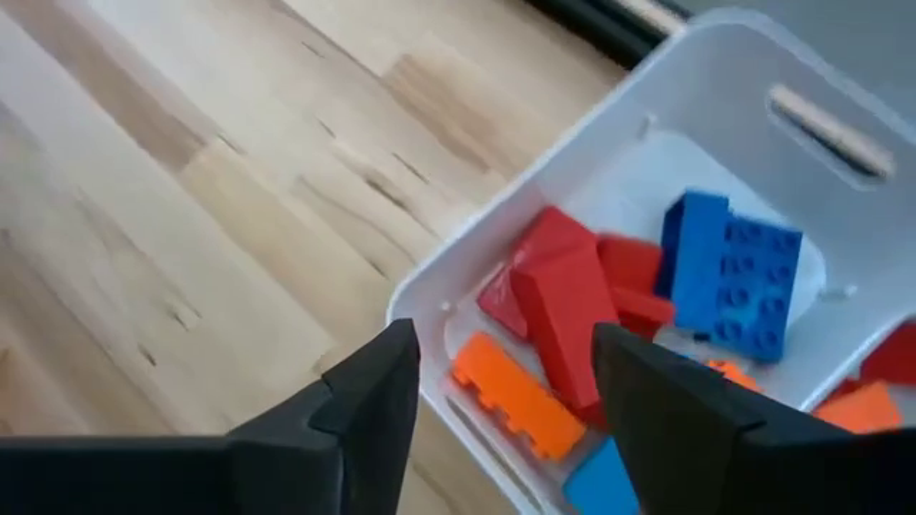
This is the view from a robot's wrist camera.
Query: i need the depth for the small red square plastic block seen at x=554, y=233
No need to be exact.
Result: 22 centimetres
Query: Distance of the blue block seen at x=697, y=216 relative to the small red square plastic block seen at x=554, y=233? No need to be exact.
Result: 7 centimetres
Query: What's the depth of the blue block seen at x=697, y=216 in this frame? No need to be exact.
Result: 21 centimetres
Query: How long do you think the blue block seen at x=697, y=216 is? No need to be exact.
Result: 6 centimetres
